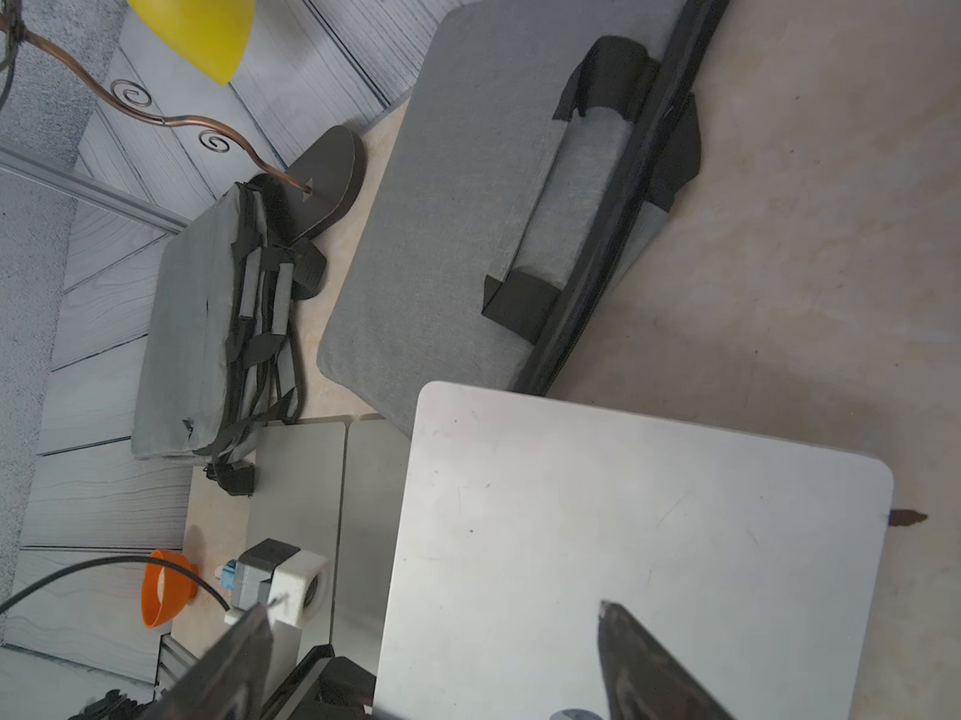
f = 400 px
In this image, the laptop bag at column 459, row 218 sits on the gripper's right.
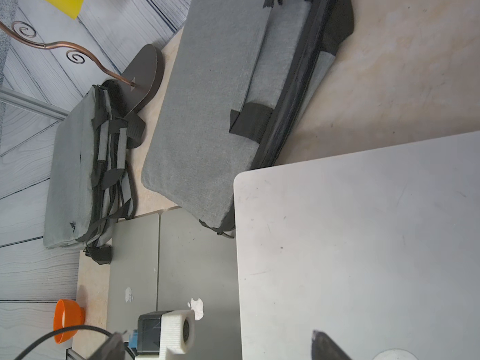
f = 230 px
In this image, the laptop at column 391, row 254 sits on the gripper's right.
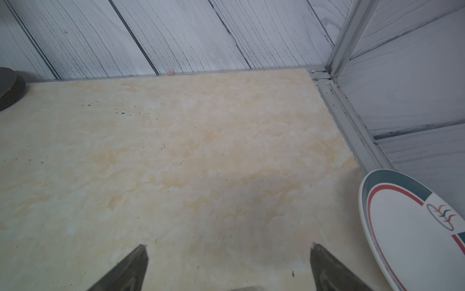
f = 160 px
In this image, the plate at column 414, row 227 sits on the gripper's right.
